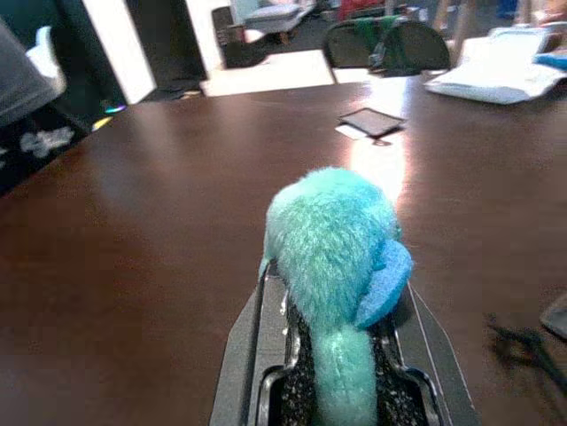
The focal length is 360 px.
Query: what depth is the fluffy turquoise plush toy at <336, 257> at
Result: 2.8 in
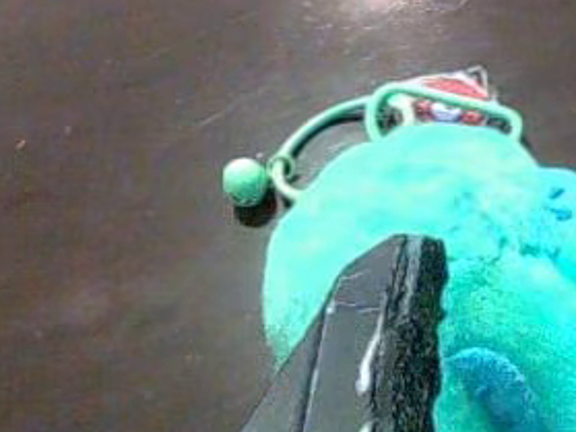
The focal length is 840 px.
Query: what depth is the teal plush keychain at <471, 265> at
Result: 5.5 in
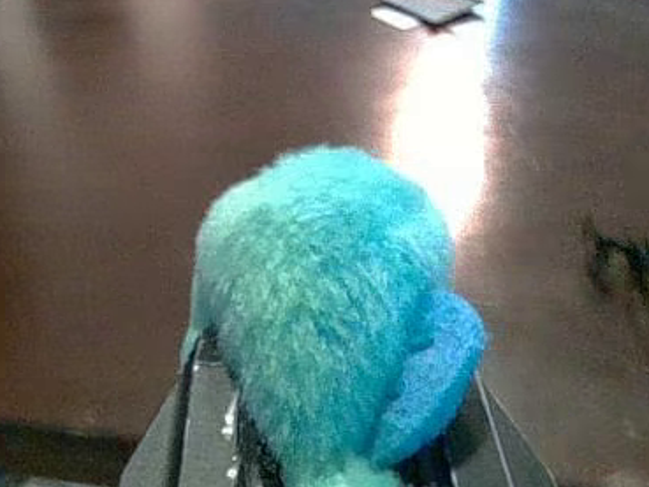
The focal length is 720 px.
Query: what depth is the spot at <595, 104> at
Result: 19.2 in
